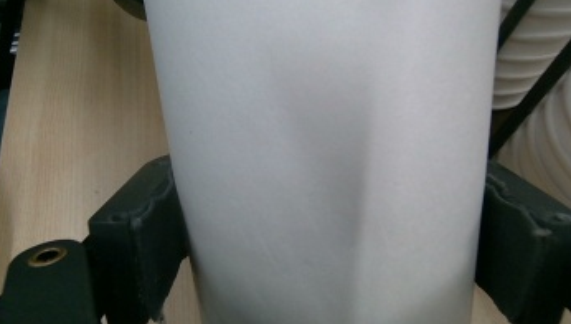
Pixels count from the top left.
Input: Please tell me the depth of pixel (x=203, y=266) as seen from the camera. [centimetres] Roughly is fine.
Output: 8 centimetres
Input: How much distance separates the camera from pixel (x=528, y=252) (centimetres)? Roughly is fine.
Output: 7 centimetres
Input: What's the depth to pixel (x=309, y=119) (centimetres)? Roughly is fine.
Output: 6 centimetres
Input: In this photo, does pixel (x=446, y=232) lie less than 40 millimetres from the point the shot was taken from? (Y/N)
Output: N
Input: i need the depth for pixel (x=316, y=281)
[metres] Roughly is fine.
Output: 0.06 metres
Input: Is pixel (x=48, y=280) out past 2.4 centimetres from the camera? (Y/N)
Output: Y
